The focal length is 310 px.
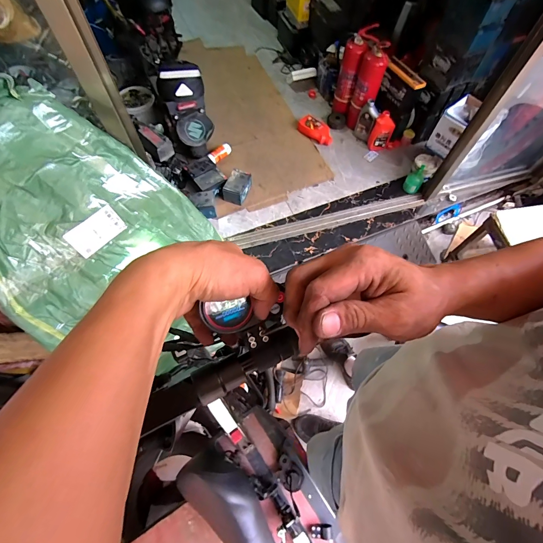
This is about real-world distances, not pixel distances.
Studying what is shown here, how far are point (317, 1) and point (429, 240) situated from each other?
1.519 m

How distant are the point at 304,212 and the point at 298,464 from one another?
3.718 feet

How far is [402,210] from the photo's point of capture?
1622 millimetres

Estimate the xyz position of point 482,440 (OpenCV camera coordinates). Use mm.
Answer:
(136, 109, 200)

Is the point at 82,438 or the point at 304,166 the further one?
the point at 304,166

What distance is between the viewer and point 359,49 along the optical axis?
1564 mm

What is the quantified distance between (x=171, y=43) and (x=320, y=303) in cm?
255.1

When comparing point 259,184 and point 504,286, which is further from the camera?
point 259,184

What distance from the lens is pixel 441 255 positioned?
5.171 feet

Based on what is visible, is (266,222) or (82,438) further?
(266,222)

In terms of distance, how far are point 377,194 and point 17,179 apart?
1503mm

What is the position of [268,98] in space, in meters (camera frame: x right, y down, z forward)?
(-0.016, -1.114, 1.998)

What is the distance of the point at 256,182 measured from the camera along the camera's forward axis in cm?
166.5

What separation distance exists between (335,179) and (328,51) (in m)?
0.794

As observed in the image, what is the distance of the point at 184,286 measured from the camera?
23.0cm

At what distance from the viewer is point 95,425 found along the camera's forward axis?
0.141 meters

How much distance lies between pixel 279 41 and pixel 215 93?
73.1 cm

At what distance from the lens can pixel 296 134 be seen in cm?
186.6

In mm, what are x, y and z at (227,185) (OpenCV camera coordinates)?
(-219, -433, 1559)

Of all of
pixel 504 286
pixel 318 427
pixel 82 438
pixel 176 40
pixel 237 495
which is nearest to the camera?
pixel 82 438

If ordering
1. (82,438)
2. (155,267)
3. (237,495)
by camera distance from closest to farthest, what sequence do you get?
(82,438) < (155,267) < (237,495)

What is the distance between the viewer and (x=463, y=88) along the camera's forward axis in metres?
1.544

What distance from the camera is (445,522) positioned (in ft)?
0.625
